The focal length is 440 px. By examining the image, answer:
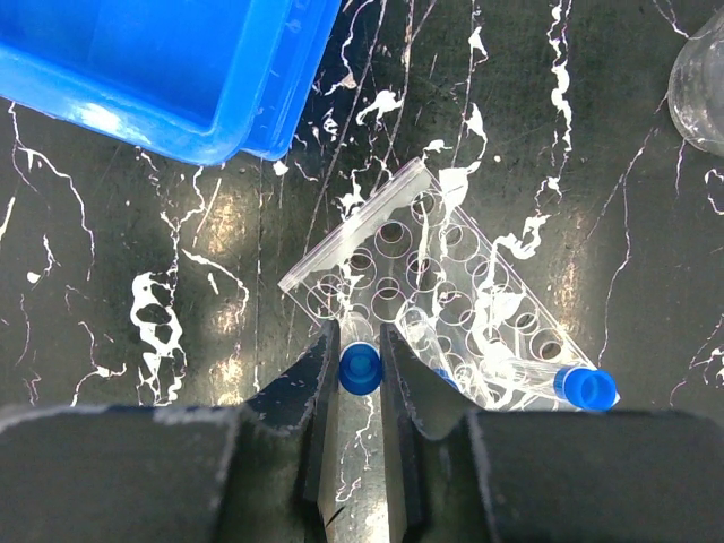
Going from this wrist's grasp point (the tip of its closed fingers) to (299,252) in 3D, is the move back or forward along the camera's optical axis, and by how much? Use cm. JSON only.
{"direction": "forward", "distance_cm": 6.3}

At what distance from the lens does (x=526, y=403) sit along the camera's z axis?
223 millimetres

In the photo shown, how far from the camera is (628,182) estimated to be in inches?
7.90

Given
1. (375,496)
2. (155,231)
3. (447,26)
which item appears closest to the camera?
(447,26)

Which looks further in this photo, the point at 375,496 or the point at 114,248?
the point at 375,496

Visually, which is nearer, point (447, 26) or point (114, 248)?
point (447, 26)

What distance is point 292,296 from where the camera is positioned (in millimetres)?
216

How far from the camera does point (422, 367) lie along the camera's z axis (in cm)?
10.3

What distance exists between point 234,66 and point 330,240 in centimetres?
10.3

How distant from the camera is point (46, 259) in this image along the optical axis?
216 mm

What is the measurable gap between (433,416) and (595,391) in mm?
83

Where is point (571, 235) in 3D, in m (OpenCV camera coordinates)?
(0.096, -0.019, 0.206)

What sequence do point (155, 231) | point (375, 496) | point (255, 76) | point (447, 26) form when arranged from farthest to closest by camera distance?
point (375, 496), point (155, 231), point (447, 26), point (255, 76)

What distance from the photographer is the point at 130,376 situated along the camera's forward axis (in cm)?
22.8

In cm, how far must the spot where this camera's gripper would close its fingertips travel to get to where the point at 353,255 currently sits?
6.8

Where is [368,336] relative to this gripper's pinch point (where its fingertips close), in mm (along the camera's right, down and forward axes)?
(3, 10, 68)

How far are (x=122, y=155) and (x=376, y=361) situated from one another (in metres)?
0.161

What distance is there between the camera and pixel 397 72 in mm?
194

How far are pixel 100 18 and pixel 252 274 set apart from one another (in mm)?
128

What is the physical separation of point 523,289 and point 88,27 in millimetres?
228

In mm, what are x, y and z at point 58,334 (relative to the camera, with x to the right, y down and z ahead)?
(-158, 30, 224)

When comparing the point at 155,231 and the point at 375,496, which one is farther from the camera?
the point at 375,496

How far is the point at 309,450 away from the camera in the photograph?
5.9 cm

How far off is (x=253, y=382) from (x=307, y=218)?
0.291 ft

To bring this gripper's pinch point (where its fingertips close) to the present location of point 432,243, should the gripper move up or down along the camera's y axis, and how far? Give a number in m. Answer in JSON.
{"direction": "up", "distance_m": 0.035}

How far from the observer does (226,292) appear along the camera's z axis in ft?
0.712

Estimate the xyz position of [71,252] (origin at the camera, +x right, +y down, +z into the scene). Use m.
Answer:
(-0.144, -0.012, 0.215)
